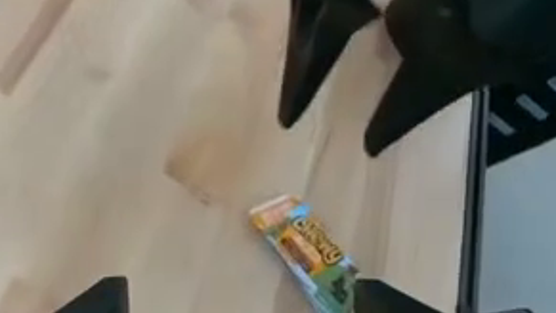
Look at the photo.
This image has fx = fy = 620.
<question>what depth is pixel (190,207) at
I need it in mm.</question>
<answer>336 millimeters</answer>
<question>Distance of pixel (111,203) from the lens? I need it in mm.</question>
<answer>306 millimeters</answer>
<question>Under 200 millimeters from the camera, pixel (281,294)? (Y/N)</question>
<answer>N</answer>
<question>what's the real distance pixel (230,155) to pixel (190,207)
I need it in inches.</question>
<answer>1.9 inches</answer>
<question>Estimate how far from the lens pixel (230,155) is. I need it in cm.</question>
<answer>37.0 centimeters</answer>
